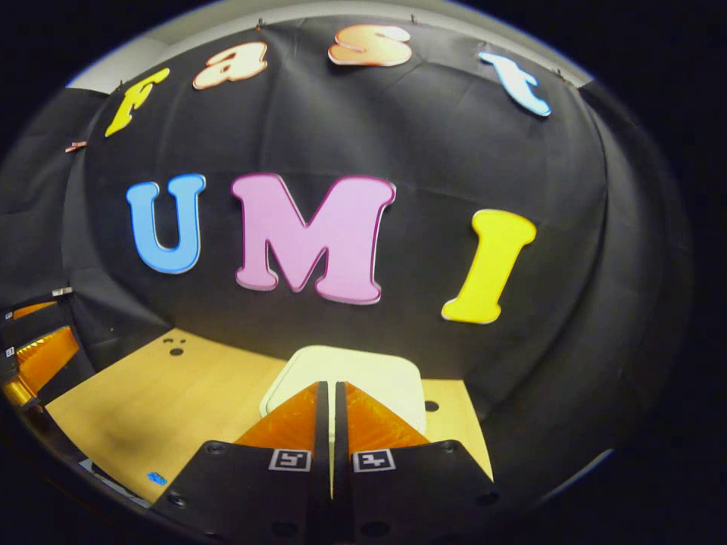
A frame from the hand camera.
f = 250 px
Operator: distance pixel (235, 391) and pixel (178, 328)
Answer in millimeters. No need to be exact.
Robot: Estimated: 443 mm.
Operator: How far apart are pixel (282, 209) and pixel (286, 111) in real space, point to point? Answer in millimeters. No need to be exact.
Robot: Roughly 253 mm in a straight line.
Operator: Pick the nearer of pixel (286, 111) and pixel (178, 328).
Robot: Pixel (286, 111) is nearer the lens.
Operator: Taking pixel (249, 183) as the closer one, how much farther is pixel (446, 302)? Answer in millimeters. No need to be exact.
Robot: Pixel (446, 302) sits 76 mm further back.
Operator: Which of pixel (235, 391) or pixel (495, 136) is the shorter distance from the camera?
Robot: Going with pixel (495, 136).
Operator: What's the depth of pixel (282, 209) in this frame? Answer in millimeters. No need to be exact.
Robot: Looks like 461 mm.
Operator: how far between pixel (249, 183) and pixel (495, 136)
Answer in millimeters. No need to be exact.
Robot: The distance is about 536 mm.
